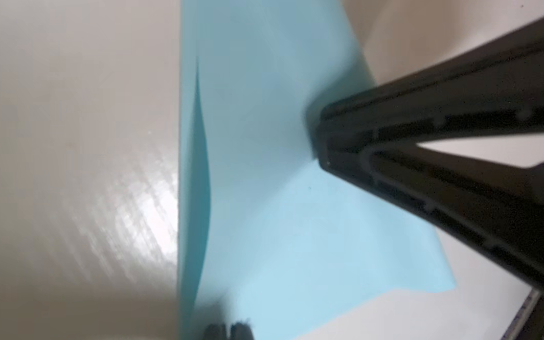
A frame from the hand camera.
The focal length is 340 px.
Prompt: Say the depth of point column 53, row 255. In cm, please.
Response: 6.7 centimeters.

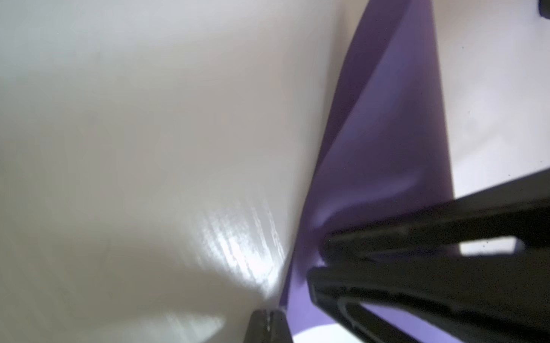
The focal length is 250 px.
Prompt: Say the depth of point column 219, row 154. In cm, please.
Response: 7.8 centimeters.

